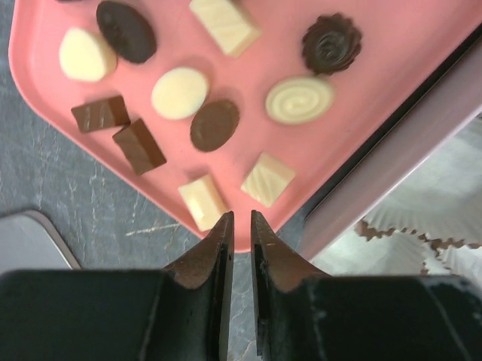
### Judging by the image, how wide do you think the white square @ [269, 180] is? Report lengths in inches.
0.9 inches

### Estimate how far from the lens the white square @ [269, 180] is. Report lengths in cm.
17.9 centimeters

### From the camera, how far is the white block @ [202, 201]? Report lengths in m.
0.199 meters

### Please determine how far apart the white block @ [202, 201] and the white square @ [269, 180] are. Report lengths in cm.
5.0 centimeters

